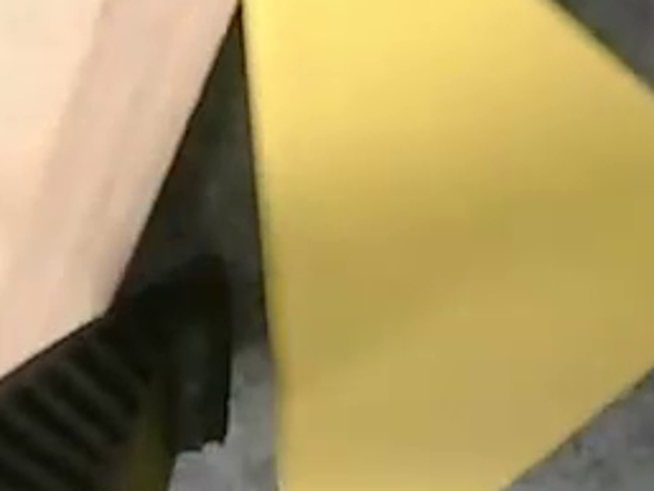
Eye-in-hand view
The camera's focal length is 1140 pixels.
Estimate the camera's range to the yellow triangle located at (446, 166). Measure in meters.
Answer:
0.099 m
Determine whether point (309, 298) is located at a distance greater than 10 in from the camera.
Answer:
No
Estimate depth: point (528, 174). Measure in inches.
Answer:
3.9 in
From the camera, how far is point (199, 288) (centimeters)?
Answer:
11.2 cm
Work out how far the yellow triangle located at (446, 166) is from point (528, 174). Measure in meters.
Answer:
0.007 m
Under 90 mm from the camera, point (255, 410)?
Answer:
No
